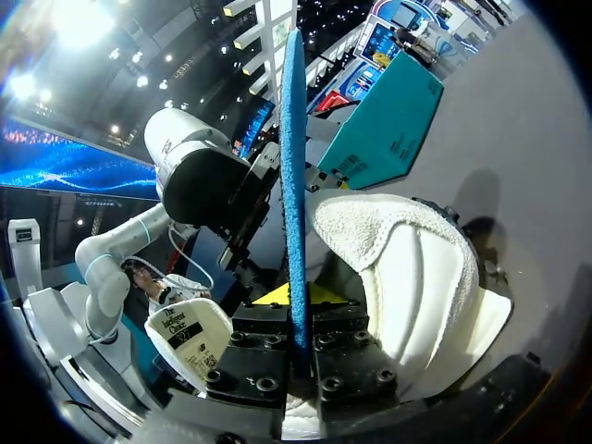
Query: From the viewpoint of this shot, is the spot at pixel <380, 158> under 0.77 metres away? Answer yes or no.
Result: Yes.
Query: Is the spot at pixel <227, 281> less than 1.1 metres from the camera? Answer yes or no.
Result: No.
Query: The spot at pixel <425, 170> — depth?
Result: About 0.25 metres.
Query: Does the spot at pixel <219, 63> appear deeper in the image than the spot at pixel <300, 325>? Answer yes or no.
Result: Yes.
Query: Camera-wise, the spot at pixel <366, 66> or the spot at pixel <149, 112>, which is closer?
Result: The spot at pixel <149, 112>.
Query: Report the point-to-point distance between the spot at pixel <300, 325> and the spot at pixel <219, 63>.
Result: About 6.17 metres.
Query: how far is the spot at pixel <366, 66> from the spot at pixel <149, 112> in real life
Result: About 7.19 metres.
